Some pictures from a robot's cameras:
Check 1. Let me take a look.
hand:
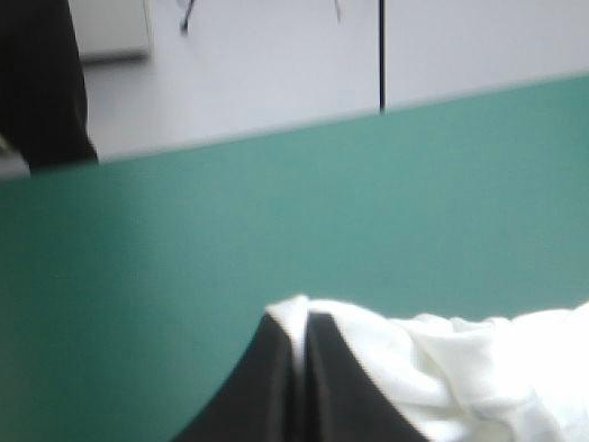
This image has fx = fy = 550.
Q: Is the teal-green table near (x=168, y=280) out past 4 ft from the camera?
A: no
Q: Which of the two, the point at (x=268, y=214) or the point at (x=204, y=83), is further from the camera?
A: the point at (x=204, y=83)
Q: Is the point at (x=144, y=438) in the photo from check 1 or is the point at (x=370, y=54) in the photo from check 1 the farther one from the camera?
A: the point at (x=370, y=54) in the photo from check 1
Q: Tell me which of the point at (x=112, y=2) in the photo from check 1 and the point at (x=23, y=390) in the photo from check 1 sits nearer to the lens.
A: the point at (x=23, y=390) in the photo from check 1
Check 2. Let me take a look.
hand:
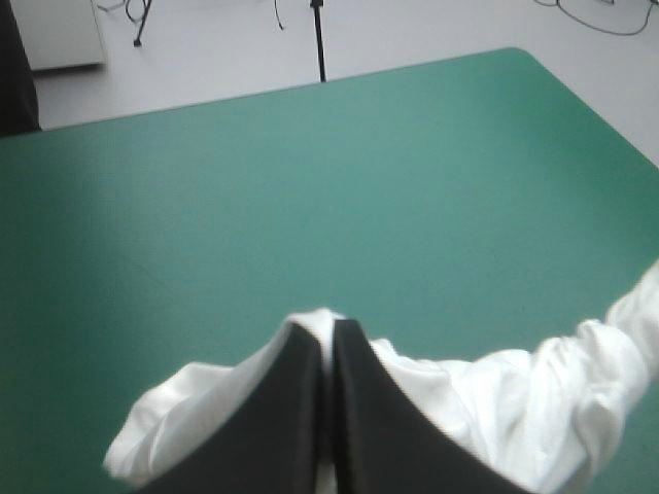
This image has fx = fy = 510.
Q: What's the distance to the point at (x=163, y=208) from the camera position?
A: about 2.1 ft
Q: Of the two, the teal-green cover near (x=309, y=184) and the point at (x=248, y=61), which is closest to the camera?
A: the teal-green cover near (x=309, y=184)
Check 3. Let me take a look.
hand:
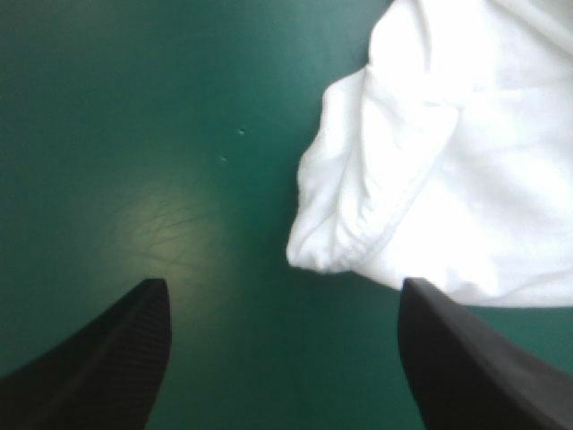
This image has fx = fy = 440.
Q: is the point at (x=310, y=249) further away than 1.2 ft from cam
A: no
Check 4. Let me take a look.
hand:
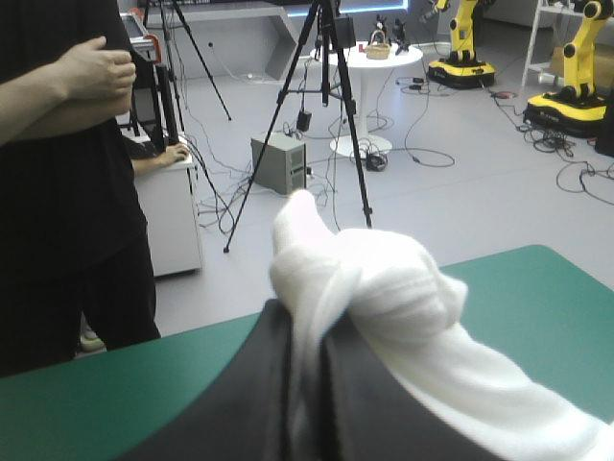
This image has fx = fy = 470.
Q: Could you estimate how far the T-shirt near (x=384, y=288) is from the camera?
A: about 0.4 ft
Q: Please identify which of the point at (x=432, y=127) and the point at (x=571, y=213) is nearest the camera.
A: the point at (x=571, y=213)
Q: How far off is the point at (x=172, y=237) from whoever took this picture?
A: about 7.3 ft
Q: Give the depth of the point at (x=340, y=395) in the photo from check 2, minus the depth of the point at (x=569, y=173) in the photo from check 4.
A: -10.3 ft
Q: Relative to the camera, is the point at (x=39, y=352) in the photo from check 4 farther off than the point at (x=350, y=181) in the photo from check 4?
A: no
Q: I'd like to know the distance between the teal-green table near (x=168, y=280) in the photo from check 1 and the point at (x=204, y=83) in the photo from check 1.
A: about 5.2 ft
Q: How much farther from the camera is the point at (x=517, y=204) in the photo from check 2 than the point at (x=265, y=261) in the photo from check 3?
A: 1.7 ft
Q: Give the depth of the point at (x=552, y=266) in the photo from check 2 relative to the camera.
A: about 2.1 ft
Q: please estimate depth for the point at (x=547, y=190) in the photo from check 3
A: about 0.5 ft
